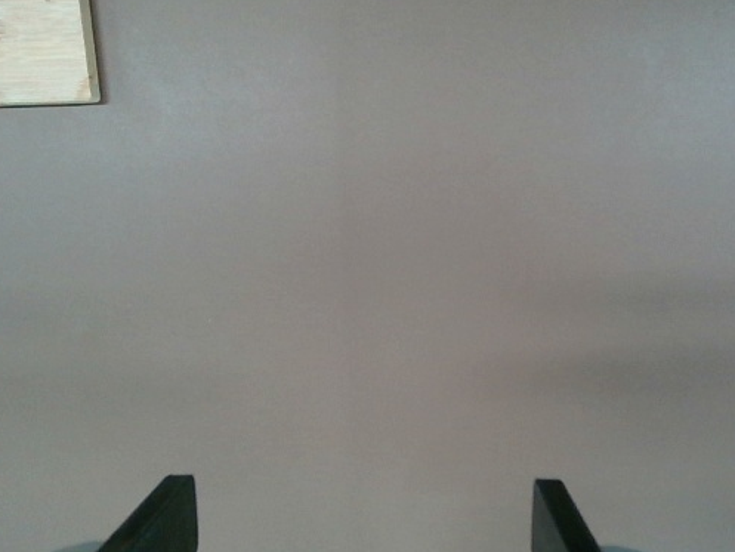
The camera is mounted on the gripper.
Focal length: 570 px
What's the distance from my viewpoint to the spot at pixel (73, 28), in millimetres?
The spot at pixel (73, 28) sits about 548 millimetres away.
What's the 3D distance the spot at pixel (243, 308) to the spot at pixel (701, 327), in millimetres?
Approximately 471 millimetres.
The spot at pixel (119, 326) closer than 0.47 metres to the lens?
No.
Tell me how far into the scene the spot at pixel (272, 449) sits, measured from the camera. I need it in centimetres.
The camera is 62.7 centimetres from the spot at pixel (272, 449).
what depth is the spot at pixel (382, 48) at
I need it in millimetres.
About 538 millimetres from the camera.
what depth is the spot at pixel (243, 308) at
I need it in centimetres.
It's about 59.9 centimetres away.
